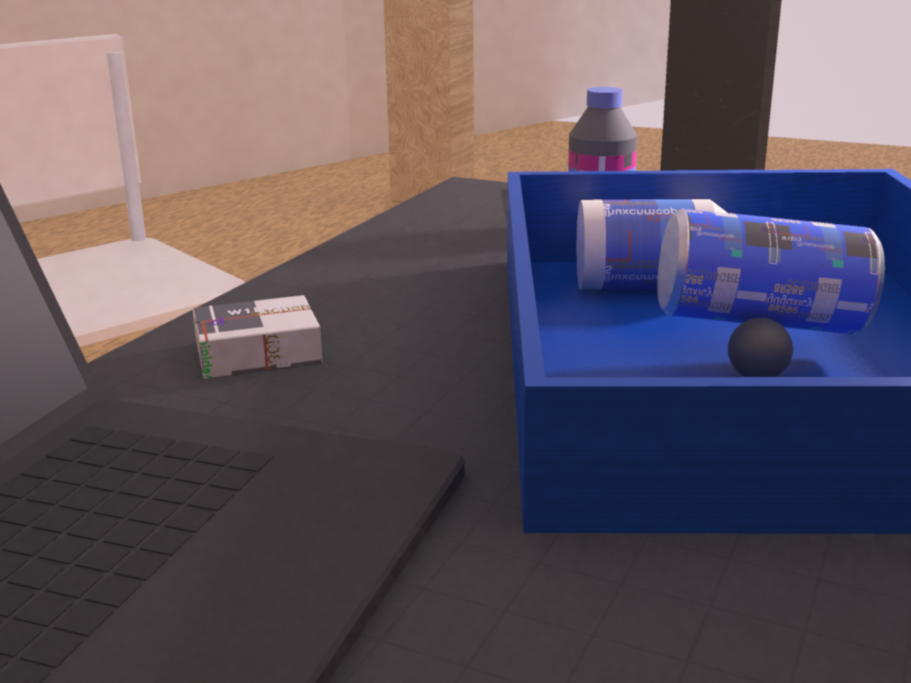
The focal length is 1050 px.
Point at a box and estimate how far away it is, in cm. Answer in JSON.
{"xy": [256, 336], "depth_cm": 65.2}
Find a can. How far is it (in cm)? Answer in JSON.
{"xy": [770, 271], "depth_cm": 61.6}
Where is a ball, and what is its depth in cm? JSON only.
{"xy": [760, 348], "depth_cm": 61.1}
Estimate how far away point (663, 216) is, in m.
0.75
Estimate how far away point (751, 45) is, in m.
2.12
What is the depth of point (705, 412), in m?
0.46
